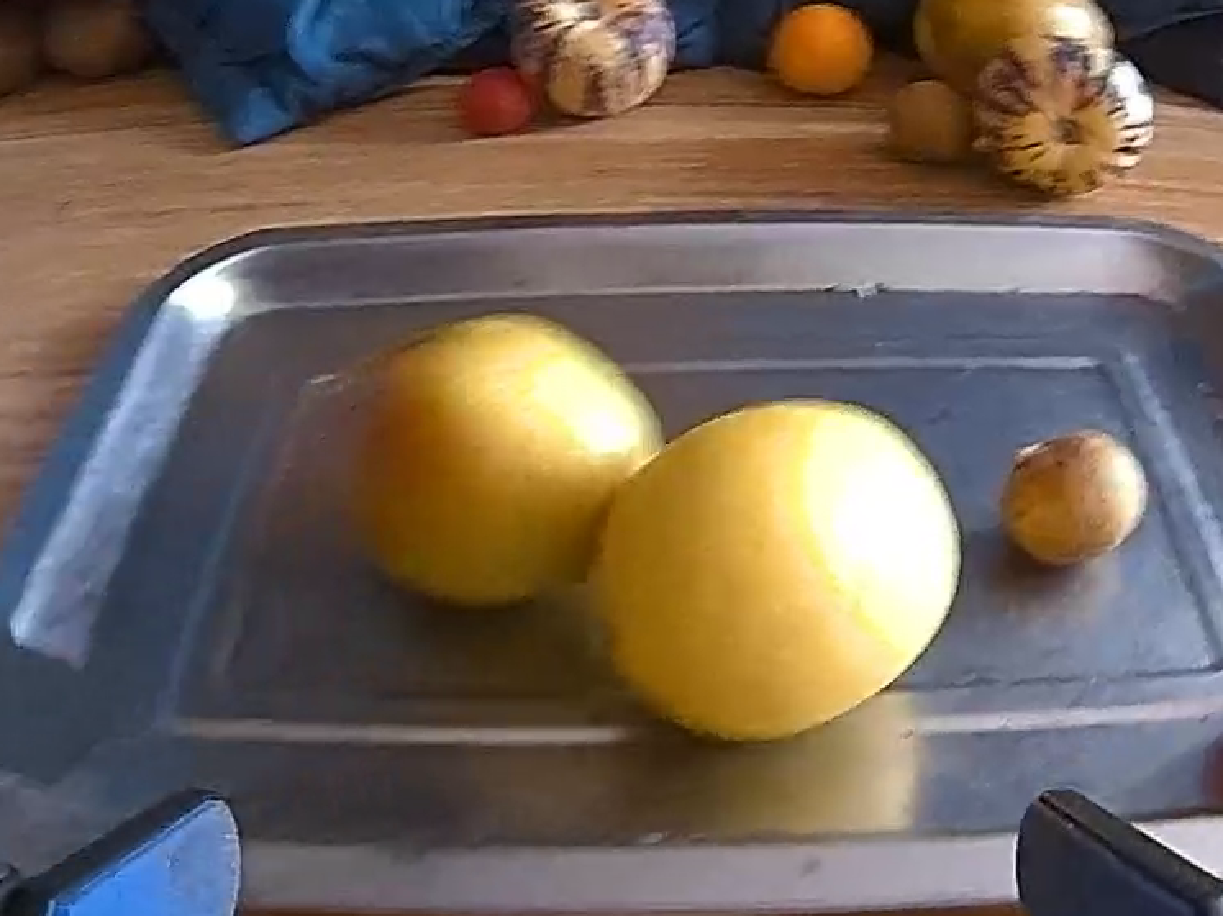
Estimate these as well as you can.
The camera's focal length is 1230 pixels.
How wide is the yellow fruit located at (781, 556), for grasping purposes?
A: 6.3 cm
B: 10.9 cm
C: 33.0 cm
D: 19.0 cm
A
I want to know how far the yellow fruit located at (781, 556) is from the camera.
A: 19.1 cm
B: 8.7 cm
A
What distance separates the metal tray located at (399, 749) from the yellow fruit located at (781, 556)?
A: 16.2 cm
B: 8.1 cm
B
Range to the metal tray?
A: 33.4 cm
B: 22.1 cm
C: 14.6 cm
B
